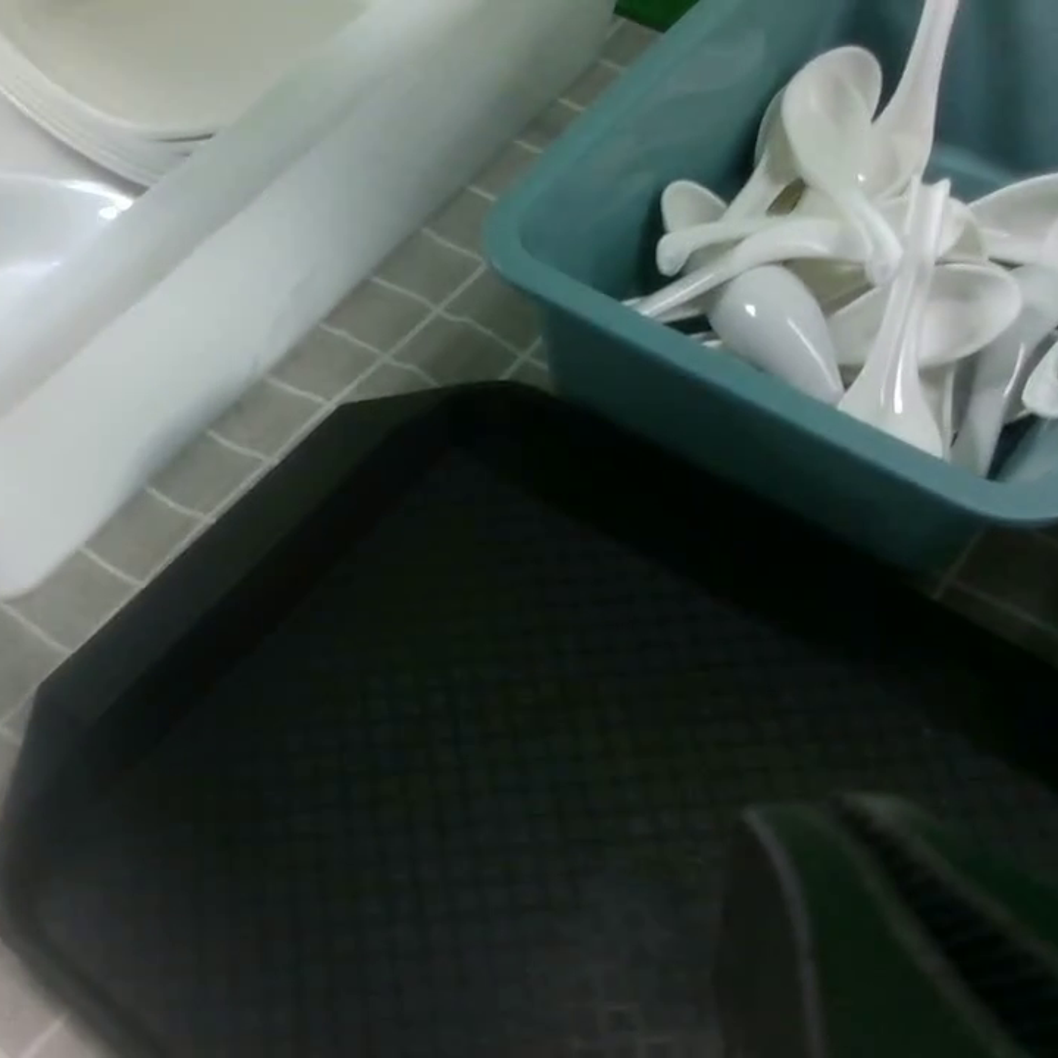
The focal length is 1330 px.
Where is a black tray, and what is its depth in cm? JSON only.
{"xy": [404, 747], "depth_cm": 47.7}
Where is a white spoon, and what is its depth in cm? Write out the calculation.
Position in the image: (770, 321)
Endpoints: (723, 288), (834, 355)
Span in the image = √((834 − 723)² + (355 − 288)²) = 130 px
True span ≈ 5.1 cm
Depth = focal length × true span ÷ span in the image = 1330 × 5.1 ÷ 130 = 52.2 cm
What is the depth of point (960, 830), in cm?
44.9
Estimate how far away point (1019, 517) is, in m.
0.421
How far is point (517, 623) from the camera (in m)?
0.505
